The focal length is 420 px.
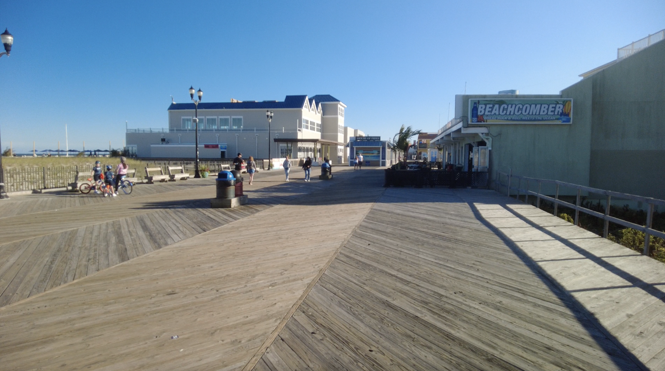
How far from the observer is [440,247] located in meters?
7.55

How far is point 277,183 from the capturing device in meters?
21.5

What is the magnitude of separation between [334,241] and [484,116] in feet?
48.4

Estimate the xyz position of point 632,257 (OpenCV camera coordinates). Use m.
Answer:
(4.78, 1.14, 6.68)

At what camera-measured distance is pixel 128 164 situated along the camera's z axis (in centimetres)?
2997

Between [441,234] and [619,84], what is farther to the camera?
[619,84]

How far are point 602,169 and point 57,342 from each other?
910 inches

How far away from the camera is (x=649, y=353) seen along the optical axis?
3.64m

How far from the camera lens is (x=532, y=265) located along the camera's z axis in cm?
646

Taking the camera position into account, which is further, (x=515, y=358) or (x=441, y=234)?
(x=441, y=234)

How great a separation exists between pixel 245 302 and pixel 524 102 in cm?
1862

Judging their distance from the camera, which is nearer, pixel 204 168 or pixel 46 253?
pixel 46 253

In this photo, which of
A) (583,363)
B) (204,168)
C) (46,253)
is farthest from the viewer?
(204,168)

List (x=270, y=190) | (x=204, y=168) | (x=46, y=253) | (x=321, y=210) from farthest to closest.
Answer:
(x=204, y=168) → (x=270, y=190) → (x=321, y=210) → (x=46, y=253)

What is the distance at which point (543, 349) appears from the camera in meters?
3.77

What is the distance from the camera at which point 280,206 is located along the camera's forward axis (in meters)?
13.1

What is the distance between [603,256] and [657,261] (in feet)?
2.28

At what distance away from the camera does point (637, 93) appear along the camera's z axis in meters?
19.1

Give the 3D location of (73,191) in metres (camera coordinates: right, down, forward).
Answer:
(-10.53, 0.23, 17.05)

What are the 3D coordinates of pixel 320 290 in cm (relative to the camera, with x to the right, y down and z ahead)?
(-15, 129, 518)

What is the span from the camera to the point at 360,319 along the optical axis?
437 cm

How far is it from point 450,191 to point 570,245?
33.1 ft

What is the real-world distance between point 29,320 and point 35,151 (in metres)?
88.1
